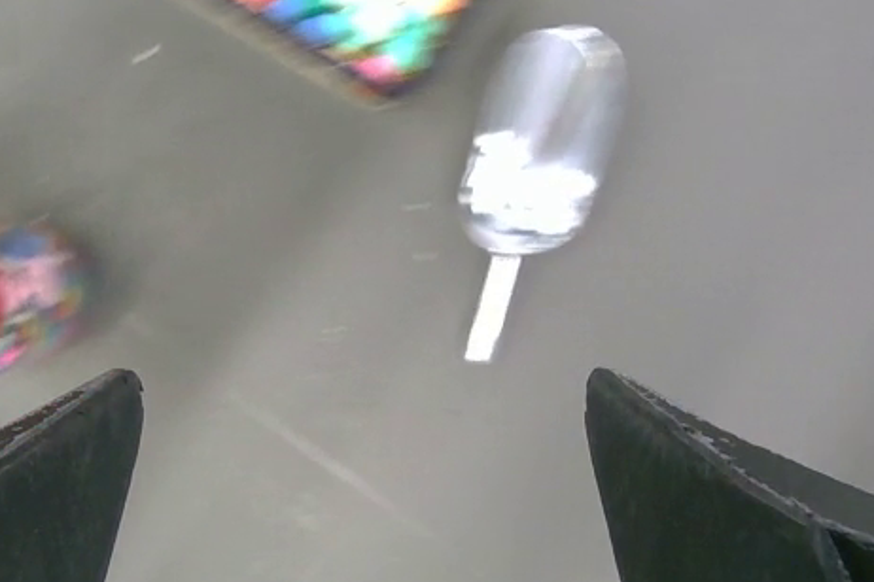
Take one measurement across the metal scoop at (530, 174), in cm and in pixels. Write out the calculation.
Physical size ≈ 19.0 cm
Opposite edges: (469, 360), (580, 27)
Size in the image = sqrt((580 - 469)^2 + (360 - 27)^2) = 351 px
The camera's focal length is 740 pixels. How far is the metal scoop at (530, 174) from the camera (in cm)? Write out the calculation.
Distance = focal length * physical size / size in the image = 740 * 19.0 / 351 = 40.1 cm
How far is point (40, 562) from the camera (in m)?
0.104
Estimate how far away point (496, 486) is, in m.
0.435
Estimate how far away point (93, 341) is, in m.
0.404
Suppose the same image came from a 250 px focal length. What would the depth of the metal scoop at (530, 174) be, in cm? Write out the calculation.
Distance = focal length * physical size / size in the image = 250 * 19.0 / 351 = 13.5 cm
